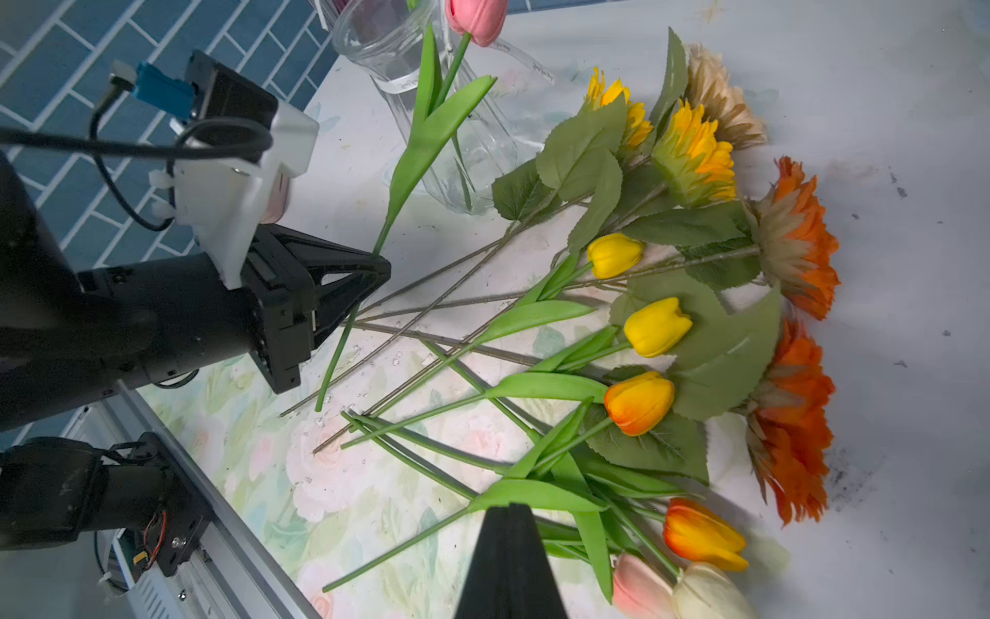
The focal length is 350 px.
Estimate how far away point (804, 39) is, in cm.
32.6
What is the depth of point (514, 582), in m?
0.070
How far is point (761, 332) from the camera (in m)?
0.207
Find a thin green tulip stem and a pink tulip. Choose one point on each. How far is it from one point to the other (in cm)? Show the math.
Thin green tulip stem: pixel (455, 517), depth ≈ 28.2 cm
Pink tulip: pixel (482, 29), depth ≈ 20.8 cm
Difference in the image plane ≈ 31.2 cm
Depth difference = 28.2 - 20.8 = 7.4 cm
Straight-line distance = sqrt(difference in the image plane^2 + depth difference^2) = sqrt(31.2^2 + 7.4^2) = 32.1 cm
